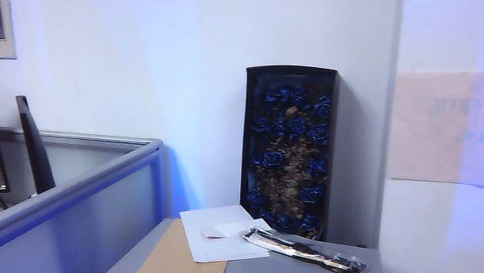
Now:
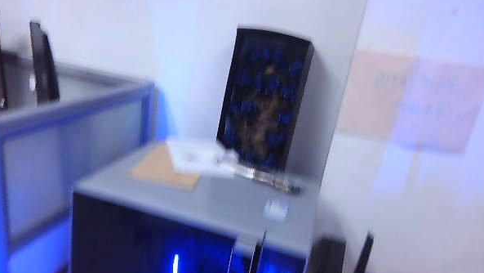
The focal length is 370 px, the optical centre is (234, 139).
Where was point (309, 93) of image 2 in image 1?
[342, 130]
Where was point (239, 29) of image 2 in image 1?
[249, 69]
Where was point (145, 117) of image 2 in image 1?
[157, 182]
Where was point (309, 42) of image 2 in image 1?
[335, 72]
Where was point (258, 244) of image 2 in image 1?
out of view
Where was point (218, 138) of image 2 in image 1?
[242, 202]
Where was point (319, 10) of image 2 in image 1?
[339, 34]
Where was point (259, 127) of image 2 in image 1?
[290, 180]
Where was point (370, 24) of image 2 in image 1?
[410, 42]
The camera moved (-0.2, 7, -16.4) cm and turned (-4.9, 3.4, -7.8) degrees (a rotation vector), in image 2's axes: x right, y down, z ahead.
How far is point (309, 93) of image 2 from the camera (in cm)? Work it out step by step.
Match in image 1: (342, 130)
Lens distortion: small
Without the rotation = (342, 130) rotated by (4.9, -3.4, 7.8) degrees = (321, 112)
Disparity in y = 112 - 93 = 19 px
Pixels from centre = 112 - 139 = -27 px
Depth = (focal length * move down - pixels from centre * move ahead) / disparity = (370 * 7 - (-27) * (-16.4)) / 19 = (2590 - 442.8) / 19 = 2147.2 / 19 = 113.0 cm
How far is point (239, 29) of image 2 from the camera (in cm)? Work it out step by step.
Match in image 1: (249, 69)
Lens distortion: small
Without the rotation = (249, 69) rotated by (4.9, -3.4, 7.8) degrees = (239, 37)
Disparity in y = 37 - 29 = 8 px, too small to triangulate
Depth: about 107.0 cm
